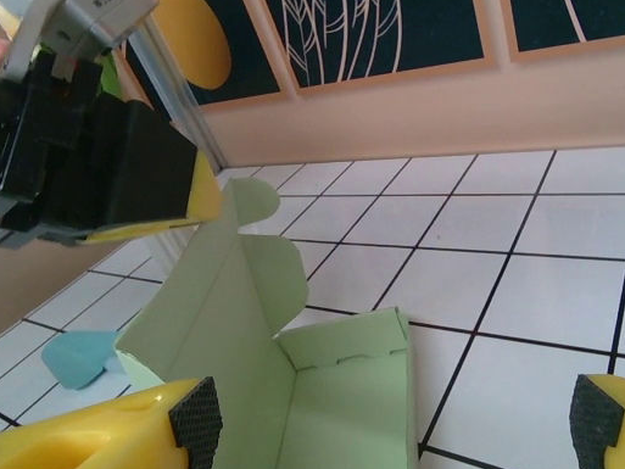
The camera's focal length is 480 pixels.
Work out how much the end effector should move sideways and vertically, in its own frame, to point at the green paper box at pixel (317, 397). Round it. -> left by 5cm, then down by 21cm
